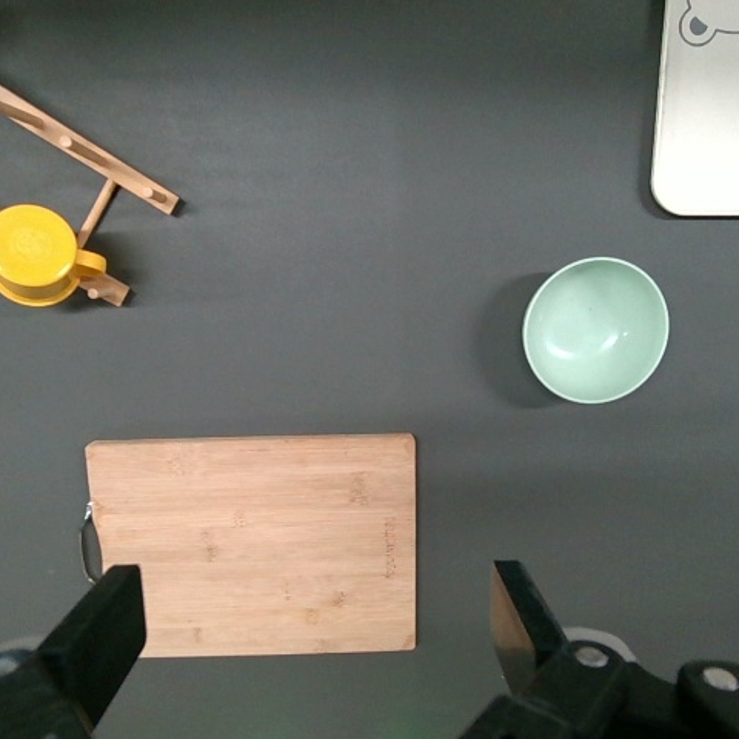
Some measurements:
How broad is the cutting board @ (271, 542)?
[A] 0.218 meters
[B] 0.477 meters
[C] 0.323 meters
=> C
